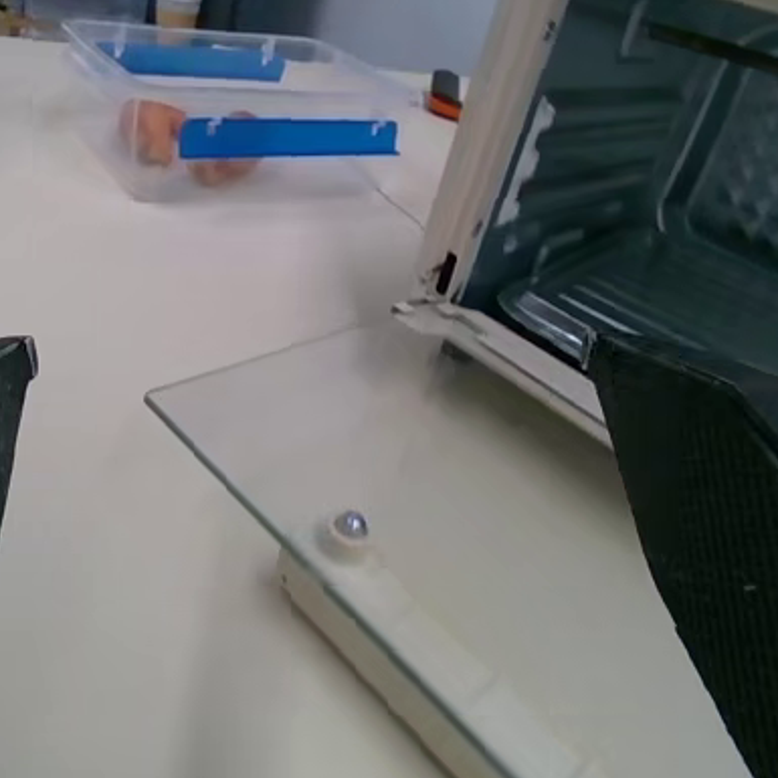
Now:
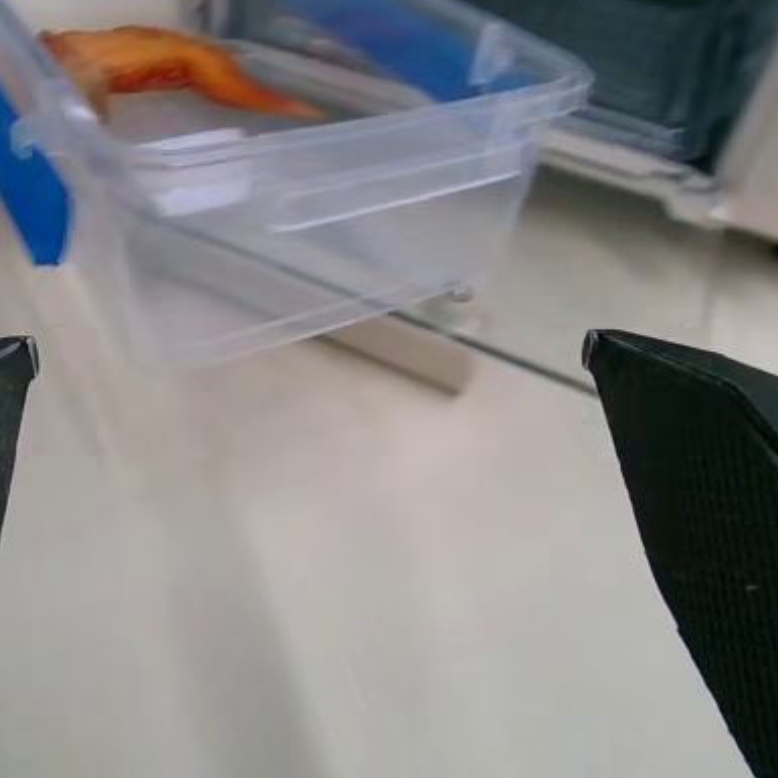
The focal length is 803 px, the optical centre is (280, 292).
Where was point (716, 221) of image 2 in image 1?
out of view
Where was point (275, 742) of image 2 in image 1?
out of view
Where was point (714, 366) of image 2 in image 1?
on the gripper
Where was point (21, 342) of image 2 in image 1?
on the gripper
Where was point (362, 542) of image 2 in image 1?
out of view
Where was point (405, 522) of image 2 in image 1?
out of view
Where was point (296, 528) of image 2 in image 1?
out of view
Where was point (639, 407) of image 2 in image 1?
on the gripper
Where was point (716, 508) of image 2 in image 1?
on the gripper
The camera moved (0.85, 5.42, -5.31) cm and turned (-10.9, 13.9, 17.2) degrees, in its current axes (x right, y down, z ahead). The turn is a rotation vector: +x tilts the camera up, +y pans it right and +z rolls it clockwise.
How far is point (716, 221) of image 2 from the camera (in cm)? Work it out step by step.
Match in image 1: out of view, so can't triangulate
Depth ~ 31.4 cm
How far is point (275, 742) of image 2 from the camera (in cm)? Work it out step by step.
Match in image 1: out of view, so can't triangulate
Depth ~ 16.8 cm
